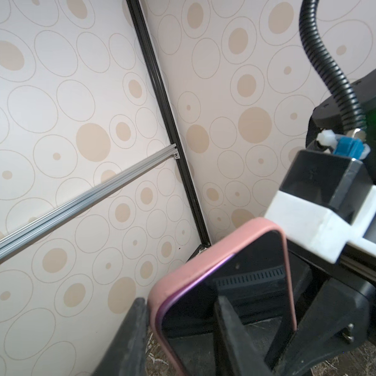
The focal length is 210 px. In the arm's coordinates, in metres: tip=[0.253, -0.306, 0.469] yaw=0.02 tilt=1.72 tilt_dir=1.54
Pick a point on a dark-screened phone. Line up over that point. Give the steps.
Dark-screened phone: at (250, 276)
Spot straight below the gripper: (178, 309)
Error right in the picture ≈ 0.035 m
Error up in the picture ≈ 0.009 m
Picture right, in the arm's axes = (cos(yaw), sin(yaw)) = (cos(0.02), sin(0.02)) = (1.000, 0.020)
Picture up, in the arm's axes = (-sin(yaw), cos(yaw)) = (-0.020, 1.000)
Move = error right × picture right + error up × picture up = 0.035 × (1.000, 0.020) + 0.009 × (-0.020, 1.000) = (0.035, 0.010) m
Target = tip + move = (0.253, -0.306) + (0.035, 0.010) = (0.288, -0.296) m
Length of the move = √(0.035² + 0.010²) = 0.036 m
Already lined up (within 0.02 m)? 0.036 ≥ 0.02, so no
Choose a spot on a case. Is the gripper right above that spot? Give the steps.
Case: at (207, 257)
Spot straight below the gripper: (178, 309)
Error right in the picture ≈ 0.019 m
Error up in the picture ≈ 0.007 m
Picture right, in the arm's axes = (cos(yaw), sin(yaw)) = (cos(0.02), sin(0.02)) = (1.000, 0.020)
Picture up, in the arm's axes = (-sin(yaw), cos(yaw)) = (-0.020, 1.000)
Move = error right × picture right + error up × picture up = 0.019 × (1.000, 0.020) + 0.007 × (-0.020, 1.000) = (0.019, 0.007) m
Target = tip + move = (0.253, -0.306) + (0.019, 0.007) = (0.272, -0.299) m
Length of the move = √(0.019² + 0.007²) = 0.02025 m
Lined up (within 0.02 m)? 0.02025 ≥ 0.02, so no
